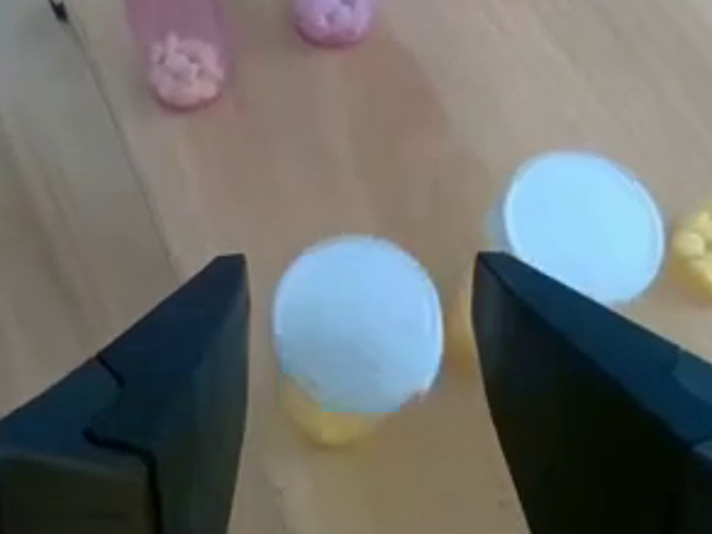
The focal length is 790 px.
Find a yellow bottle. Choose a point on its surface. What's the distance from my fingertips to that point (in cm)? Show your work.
Where the fingertips would meet: at (374, 286), depth ≈ 10.9 cm
Yellow bottle: at (357, 342), depth ≈ 12.1 cm
Forward = object depth − fingertip depth = 12.1 − 10.9 = 1.2 cm
Right of the fingertips ≈ -0.1 cm
Down from the fingertips ≈ 1.1 cm
Distance = √(forward² + right² + down²) = √(1.2² + (-0.1)² + 1.1²) = 1.6 cm
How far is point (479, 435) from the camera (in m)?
0.172
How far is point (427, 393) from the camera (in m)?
0.176
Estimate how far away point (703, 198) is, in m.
0.201
